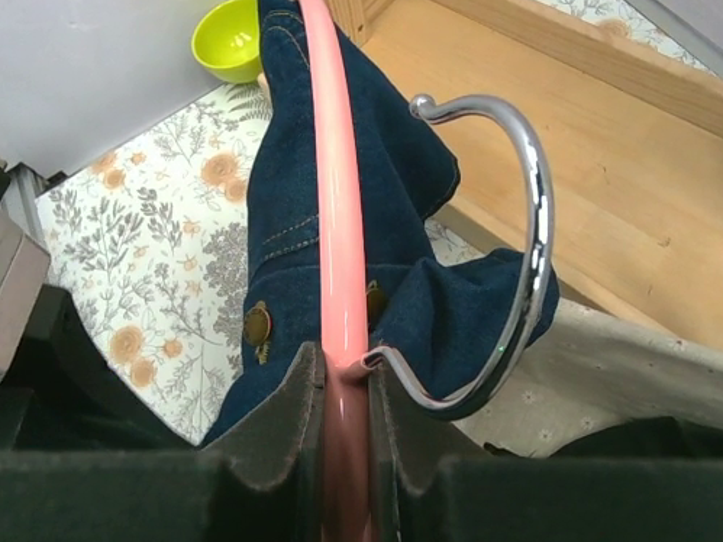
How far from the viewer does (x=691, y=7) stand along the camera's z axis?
0.598m

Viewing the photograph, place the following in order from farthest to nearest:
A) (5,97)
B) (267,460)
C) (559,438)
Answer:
(5,97) > (559,438) > (267,460)

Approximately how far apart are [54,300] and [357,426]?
112 mm

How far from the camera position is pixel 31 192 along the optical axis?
0.723 m

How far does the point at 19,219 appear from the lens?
2.328 ft

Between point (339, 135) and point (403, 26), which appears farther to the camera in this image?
point (403, 26)

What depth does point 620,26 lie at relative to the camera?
612 mm

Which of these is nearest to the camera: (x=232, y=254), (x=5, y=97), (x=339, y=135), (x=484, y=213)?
(x=339, y=135)

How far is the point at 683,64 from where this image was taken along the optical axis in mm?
513

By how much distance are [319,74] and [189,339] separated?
45.2 centimetres

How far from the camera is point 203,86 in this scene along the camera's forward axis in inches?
29.36

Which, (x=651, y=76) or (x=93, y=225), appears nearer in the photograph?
(x=651, y=76)

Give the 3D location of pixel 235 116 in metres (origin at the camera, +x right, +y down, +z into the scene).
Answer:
(-0.152, -0.185, 0.686)

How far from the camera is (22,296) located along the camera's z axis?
123mm

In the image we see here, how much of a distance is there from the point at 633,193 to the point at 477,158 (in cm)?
14.9

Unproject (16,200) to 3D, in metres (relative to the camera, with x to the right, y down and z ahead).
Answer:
(-0.442, -0.090, 0.721)

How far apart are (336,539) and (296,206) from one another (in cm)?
15.9

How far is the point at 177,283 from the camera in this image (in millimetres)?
606

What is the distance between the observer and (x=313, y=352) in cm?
13.2

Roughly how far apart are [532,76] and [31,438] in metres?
0.578

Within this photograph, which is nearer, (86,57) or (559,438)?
(559,438)

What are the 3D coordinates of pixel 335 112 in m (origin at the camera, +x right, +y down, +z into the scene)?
(-0.007, -0.045, 0.164)

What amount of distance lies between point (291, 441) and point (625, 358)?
0.299 meters
